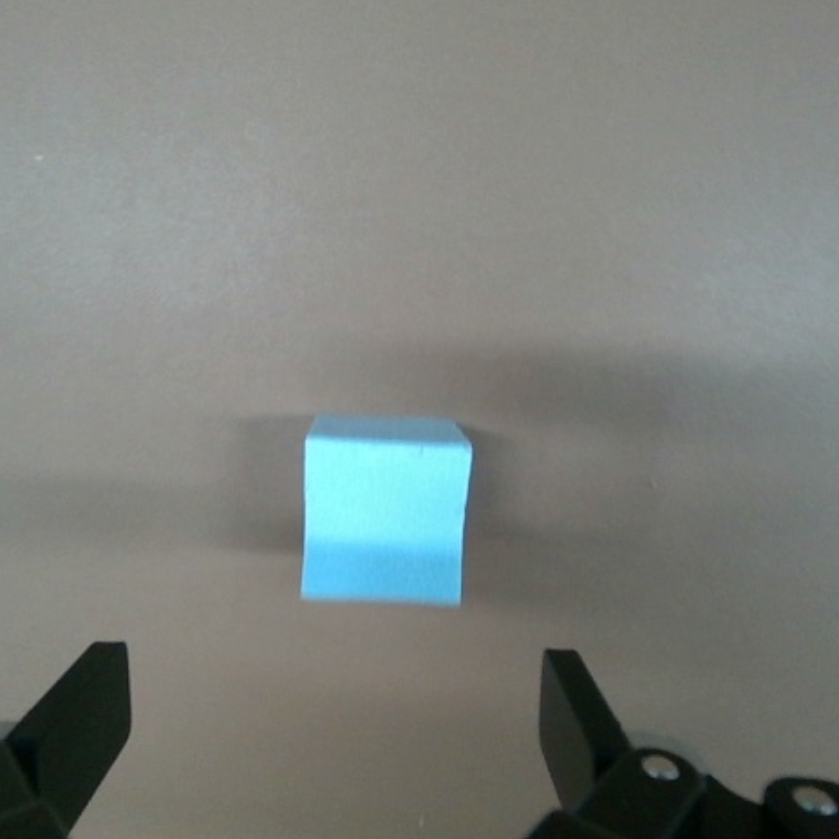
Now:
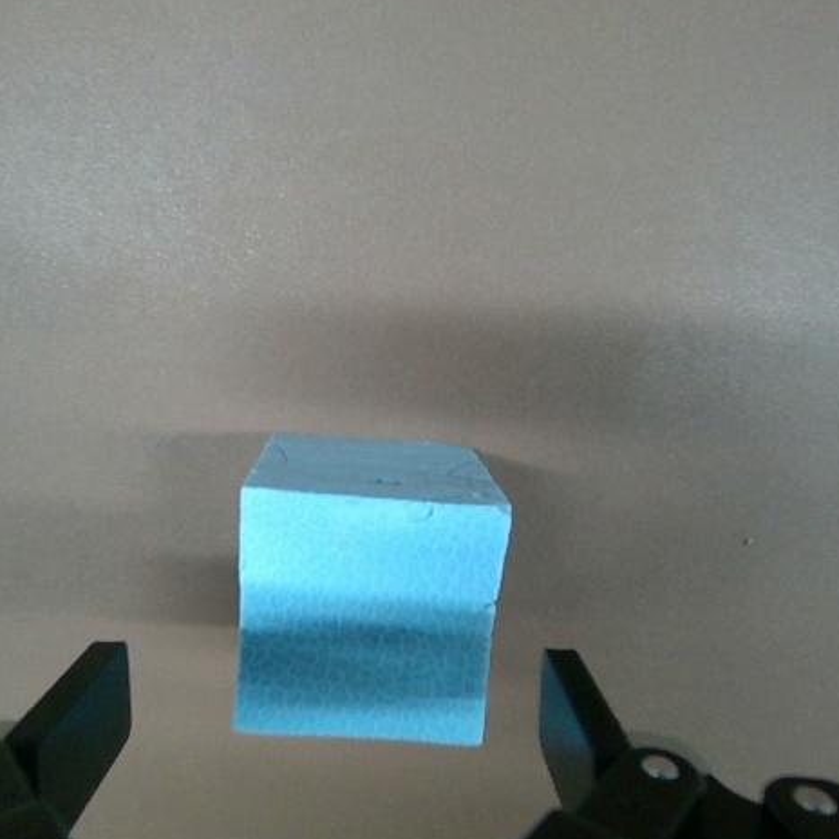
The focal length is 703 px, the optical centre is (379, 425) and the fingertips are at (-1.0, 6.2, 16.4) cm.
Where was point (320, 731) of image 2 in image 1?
[358, 596]
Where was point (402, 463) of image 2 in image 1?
[405, 427]
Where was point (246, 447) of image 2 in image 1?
[300, 424]
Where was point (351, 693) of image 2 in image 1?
[376, 573]
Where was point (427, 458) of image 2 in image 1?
[423, 424]
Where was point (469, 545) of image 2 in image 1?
[445, 471]
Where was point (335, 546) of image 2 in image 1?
[362, 476]
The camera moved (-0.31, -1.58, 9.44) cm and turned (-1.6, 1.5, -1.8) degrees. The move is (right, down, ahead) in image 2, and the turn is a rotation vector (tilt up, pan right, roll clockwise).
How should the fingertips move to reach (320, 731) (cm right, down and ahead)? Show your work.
Match in image 1: (358, 596)
Lens distortion: small
Without the rotation = (358, 596) rotated by (1.6, -1.5, 1.8) degrees = (335, 575)
Shift in y = 575 - 731 = -156 px
Pixels from centre = 575 - 425 = 150 px
Depth = (focal length * move down - pixels from centre * move ahead) / shift = (703 * (-1.58) - 150 * 9.44) / (-156) = (-1110.74 - 1416) / (-156) = -2526.74 / (-156) = 16.2 cm
Right of the camera = (x - centre x) * depth / focal length = (320 - 379) * 16.2 / 703 = -1.4 cm
Down from the camera = (y - centre y) * depth / focal length = (731 - 425) * 16.2 / 703 = 7.1 cm
From the fingertips = (right, down, depth) - fingertips = (-1.4, 7.1, 16.2) - (-1.0, 6.2, 16.4) = (-0.4, 0.9, -0.2) cm
Between the fingers? yes
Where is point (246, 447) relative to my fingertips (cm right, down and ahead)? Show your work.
Match in image 1: (300, 424)
Lens distortion: small
Without the rotation = (300, 424) rotated by (1.6, -1.5, 1.8) degrees = (282, 402)
Shift in y = 402 - 447 = -45 px
Pixels from centre = 402 - 425 = -23 px
Depth = (focal length * move down - pixels from centre * move ahead) / shift = (703 * (-1.58) - (-23) * 9.44) / (-45) = (-1110.74 - (-217.12)) / (-45) = -893.62 / (-45) = 19.9 cm
Right of the camera = (x - centre x) * depth / focal length = (246 - 379) * 19.9 / 703 = -3.8 cm
Down from the camera = (y - centre y) * depth / focal length = (447 - 425) * 19.9 / 703 = 0.6 cm
From the fingertips = (right, down, depth) - fingertips = (-3.8, 0.6, 19.9) - (-1.0, 6.2, 16.4) = (-2.8, -5.6, 3.5) cm
Between the fingers? no
